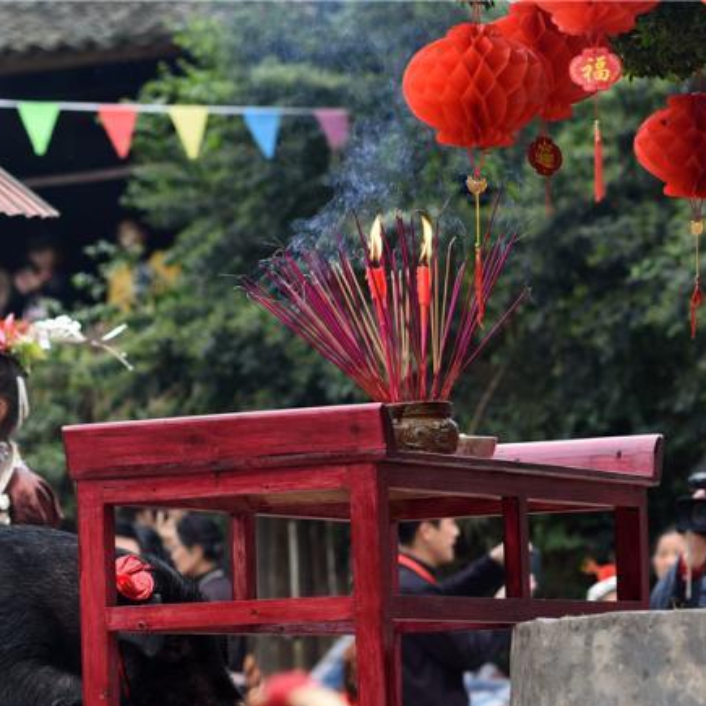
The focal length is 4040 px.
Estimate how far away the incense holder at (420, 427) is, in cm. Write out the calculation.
Edges: (391, 427), (458, 427)
Actual size ≈ 11.2 cm
Size in pixels = 458 − 391 = 67 px
Distance = focal length × actual size ÷ size in pixels = 4040 × 11.2 ÷ 67 = 675.3 cm
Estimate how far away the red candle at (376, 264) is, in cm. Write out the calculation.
Edges: (374, 218), (381, 327)
Actual size ≈ 19.1 cm
Size in pixels = √((381 − 374)² + (327 − 218)²) = 109 px
Distance = focal length × actual size ÷ size in pixels = 4040 × 19.1 ÷ 109 = 707.9 cm
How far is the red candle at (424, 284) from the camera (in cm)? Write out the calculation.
Edges: (427, 215), (423, 339)
Actual size ≈ 21.4 cm
Size in pixels = √((427 − 423)² + (339 − 215)²) = 124 px
Distance = focal length × actual size ÷ size in pixels = 4040 × 21.4 ÷ 124 = 697.2 cm
